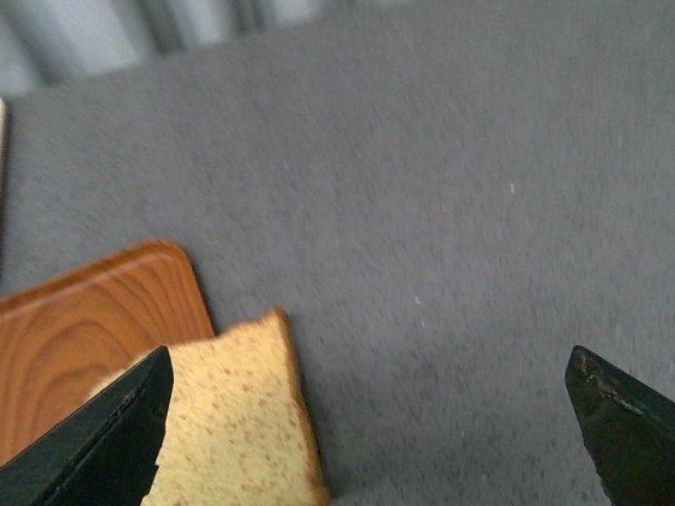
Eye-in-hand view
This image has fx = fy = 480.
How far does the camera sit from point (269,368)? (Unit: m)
Roughly 0.279 meters
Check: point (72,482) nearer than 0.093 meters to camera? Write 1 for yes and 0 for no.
1
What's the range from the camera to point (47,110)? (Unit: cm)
Roughly 46.5 centimeters
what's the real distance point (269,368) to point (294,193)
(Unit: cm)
Roughly 15.8 centimeters
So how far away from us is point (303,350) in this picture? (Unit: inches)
Roughly 12.6 inches
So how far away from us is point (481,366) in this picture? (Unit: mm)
Roughly 305 millimeters
